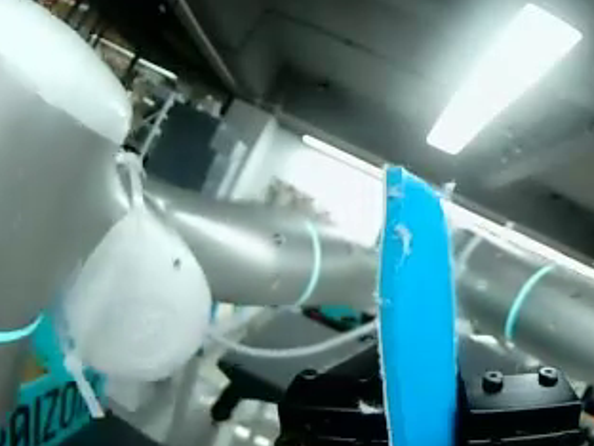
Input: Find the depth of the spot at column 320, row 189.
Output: About 5.08 m
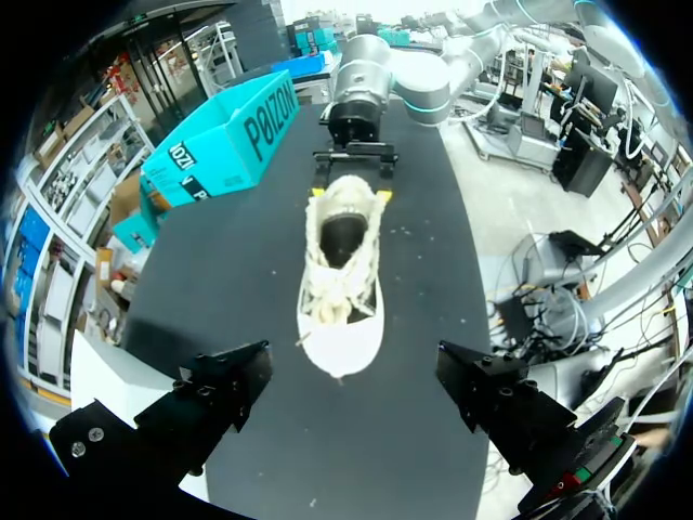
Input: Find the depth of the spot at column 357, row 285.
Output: About 0.21 m
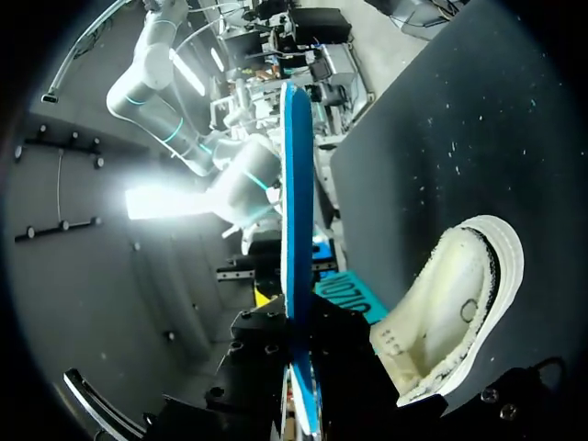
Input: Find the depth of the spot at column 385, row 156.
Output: About 0.26 m
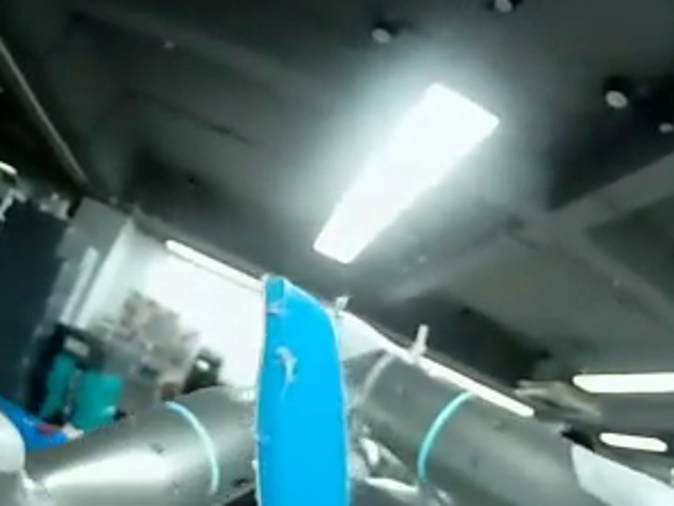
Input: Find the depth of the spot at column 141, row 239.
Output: About 4.80 m
